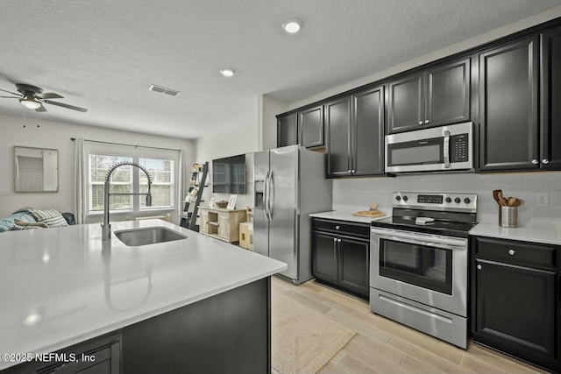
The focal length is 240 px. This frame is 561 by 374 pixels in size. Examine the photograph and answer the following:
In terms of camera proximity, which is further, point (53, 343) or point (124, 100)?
point (124, 100)

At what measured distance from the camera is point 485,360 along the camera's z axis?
5.80 feet

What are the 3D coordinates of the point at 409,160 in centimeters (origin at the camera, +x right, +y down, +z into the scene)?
(134, -27, 247)

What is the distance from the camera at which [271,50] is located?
254 centimetres

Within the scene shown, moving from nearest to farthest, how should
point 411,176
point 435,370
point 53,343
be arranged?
point 53,343 < point 435,370 < point 411,176

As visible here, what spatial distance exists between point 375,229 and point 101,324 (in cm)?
229

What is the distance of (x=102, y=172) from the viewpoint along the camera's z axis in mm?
5684

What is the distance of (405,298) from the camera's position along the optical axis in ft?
7.23

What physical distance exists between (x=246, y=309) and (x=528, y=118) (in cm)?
253

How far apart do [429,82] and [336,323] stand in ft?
8.28

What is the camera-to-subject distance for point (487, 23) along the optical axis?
2156 mm

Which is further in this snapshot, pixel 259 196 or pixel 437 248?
pixel 259 196

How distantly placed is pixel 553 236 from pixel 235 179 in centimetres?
479

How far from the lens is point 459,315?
6.25 ft

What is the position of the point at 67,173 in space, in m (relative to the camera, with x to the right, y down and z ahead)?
(-4.62, -0.29, 5.17)

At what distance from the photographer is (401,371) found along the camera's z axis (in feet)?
5.45

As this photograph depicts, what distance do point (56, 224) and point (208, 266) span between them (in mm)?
4762

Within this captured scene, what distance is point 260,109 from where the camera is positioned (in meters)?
3.80

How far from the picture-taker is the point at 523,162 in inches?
74.9

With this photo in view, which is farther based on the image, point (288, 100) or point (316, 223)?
point (288, 100)

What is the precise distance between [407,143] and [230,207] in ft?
13.0

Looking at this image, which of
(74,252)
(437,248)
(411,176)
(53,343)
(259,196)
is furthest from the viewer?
(259,196)

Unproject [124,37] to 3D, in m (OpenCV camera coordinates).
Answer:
(-1.50, -1.44, 2.29)
